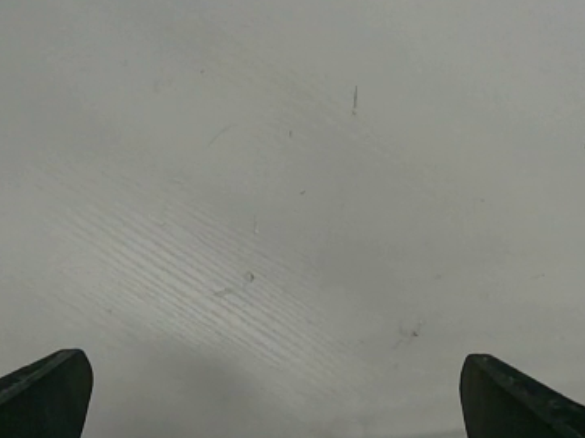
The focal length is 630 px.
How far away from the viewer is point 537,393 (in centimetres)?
10.9

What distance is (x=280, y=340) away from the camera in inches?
12.89

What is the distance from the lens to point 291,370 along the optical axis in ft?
1.066

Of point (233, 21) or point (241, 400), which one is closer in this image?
point (241, 400)

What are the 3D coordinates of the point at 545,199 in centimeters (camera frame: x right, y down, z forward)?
(15.0, -1.1, 37.4)

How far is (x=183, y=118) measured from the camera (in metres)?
0.341

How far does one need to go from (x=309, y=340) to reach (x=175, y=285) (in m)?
0.076

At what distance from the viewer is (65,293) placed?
31.2cm

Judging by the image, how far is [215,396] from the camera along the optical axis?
0.315 meters

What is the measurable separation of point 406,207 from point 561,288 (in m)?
0.105

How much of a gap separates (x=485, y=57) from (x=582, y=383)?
0.657 ft

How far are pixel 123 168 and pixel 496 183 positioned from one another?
209mm

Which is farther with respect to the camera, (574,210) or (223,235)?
(574,210)

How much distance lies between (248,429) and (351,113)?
180mm

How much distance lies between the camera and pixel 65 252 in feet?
1.036

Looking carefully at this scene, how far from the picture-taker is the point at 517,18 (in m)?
0.394

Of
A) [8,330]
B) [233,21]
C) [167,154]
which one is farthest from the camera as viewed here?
[233,21]

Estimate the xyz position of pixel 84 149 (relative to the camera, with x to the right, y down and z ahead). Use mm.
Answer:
(-106, -35, 328)

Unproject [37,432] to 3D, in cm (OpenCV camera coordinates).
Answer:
(-4.9, 4.1, 11.7)

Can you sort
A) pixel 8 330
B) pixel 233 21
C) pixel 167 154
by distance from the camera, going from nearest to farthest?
pixel 8 330, pixel 167 154, pixel 233 21

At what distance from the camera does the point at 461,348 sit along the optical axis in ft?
1.135

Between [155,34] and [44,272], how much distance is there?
0.452ft

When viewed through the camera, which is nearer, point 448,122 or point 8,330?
point 8,330
